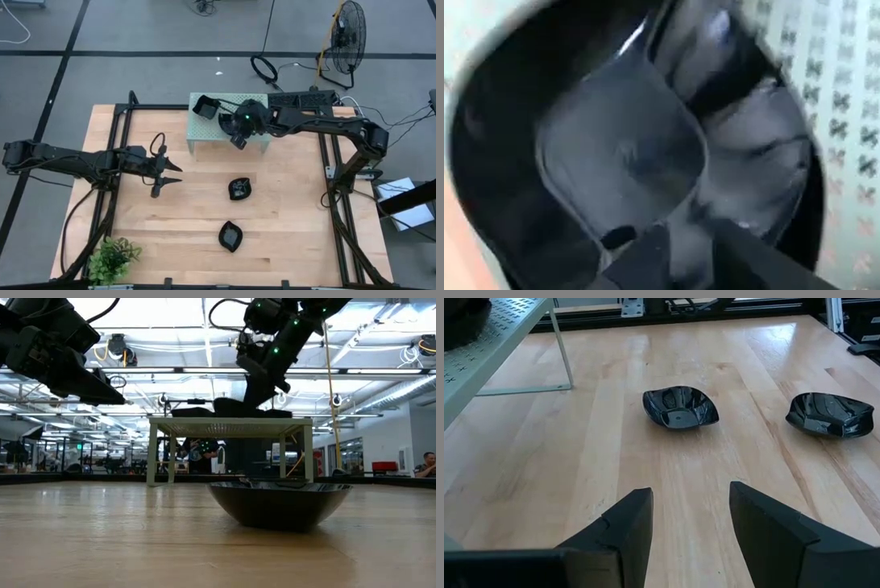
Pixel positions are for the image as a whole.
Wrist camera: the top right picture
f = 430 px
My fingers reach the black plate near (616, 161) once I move 19 millimeters to the left, 12 millimeters up and 24 millimeters forward.
